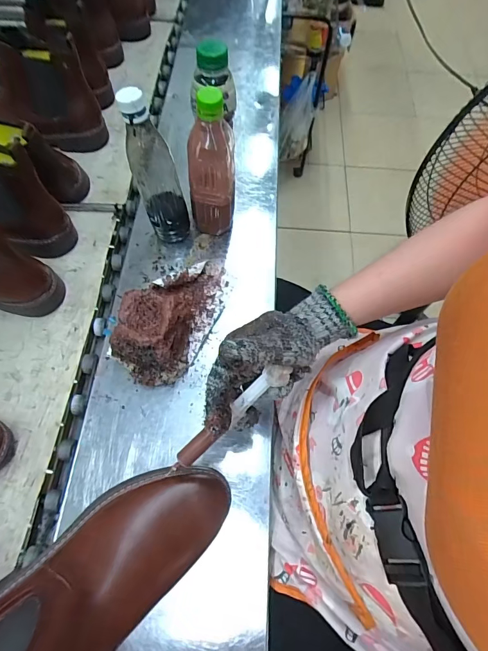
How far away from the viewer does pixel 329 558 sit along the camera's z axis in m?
0.328

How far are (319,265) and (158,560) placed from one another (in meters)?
1.393

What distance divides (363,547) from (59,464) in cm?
36.5

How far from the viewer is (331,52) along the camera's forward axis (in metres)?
1.235

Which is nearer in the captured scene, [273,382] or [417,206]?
[273,382]

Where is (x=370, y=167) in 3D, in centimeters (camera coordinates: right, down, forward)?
(56.9, -71.4, 165.6)

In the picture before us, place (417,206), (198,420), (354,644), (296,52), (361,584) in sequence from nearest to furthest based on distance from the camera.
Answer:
(361,584) < (354,644) < (198,420) < (417,206) < (296,52)

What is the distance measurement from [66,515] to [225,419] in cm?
22.2

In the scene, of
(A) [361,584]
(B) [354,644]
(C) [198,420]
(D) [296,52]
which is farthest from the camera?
(D) [296,52]

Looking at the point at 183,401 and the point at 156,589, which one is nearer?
the point at 156,589

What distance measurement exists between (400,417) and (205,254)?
378mm

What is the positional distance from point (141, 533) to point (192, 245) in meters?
0.396

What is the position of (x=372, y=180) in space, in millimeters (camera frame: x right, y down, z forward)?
(575, -647, 1638)

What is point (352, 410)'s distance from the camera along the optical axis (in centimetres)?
32.8

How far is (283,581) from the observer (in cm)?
38.4

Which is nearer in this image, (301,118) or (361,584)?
(361,584)

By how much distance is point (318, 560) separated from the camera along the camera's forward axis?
0.347 m

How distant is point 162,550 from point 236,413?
138mm

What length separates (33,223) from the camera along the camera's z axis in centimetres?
52.3

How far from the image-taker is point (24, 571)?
325 mm

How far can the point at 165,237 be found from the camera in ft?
1.820

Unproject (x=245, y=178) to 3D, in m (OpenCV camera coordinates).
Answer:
(0.003, -0.253, 0.629)

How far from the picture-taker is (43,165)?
56.4 centimetres
